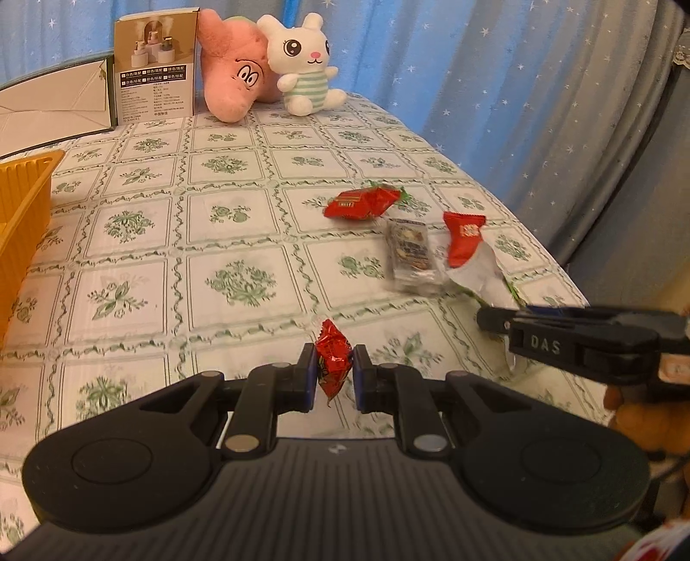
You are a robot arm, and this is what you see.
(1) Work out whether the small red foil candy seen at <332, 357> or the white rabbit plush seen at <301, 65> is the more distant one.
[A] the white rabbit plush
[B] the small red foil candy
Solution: [A]
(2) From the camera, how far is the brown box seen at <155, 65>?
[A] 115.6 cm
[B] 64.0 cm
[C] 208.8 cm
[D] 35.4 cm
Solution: [D]
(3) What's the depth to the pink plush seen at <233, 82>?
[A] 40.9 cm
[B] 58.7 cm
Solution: [A]
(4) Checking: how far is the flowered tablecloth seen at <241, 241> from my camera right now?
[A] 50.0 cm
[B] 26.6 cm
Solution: [B]
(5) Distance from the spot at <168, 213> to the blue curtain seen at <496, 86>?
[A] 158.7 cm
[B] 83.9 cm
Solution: [B]
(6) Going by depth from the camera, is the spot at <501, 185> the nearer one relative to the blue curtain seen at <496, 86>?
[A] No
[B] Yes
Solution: [A]
